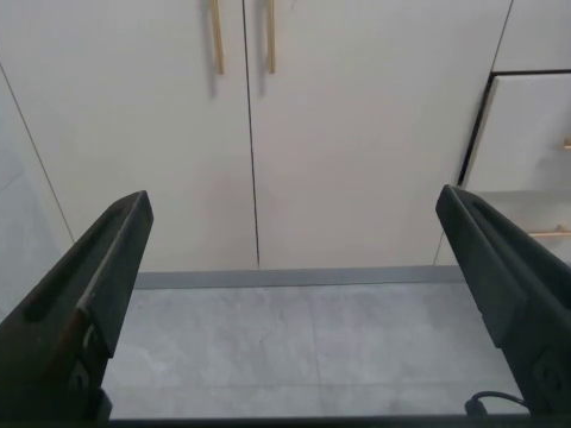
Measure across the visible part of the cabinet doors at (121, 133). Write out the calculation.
Physical span ≈ 39.9 cm
Opposite edges: (32, 139), (248, 126)
Span in the image = sqrt((248 - 32)^2 + (139 - 126)^2) = 216 px
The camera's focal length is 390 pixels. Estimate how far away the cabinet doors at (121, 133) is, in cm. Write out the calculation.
Depth = focal length * physical span / span in the image = 390 * 39.9 / 216 = 72.0 cm
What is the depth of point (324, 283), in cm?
101.7
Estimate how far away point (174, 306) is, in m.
0.99
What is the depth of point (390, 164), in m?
0.75
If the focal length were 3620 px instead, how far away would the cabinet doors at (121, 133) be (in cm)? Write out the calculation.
Depth = focal length * physical span / span in the image = 3620 * 39.9 / 216 = 668.7 cm
